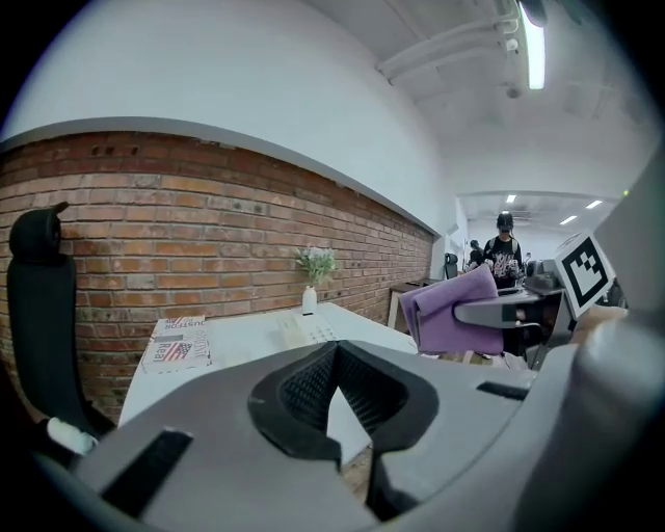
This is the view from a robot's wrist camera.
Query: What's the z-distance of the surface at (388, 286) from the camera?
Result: 135.2 centimeters
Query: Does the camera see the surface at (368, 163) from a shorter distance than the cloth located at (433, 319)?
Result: nope
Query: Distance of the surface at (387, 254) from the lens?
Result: 129.0 centimeters
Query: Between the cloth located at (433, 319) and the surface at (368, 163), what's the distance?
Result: 93.0 centimeters
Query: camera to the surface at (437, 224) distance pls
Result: 188.1 centimeters
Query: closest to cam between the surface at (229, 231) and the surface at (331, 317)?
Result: the surface at (229, 231)
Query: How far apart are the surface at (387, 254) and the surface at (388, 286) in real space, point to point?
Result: 29.2 centimeters
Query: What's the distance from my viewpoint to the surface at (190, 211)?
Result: 43.2 centimeters
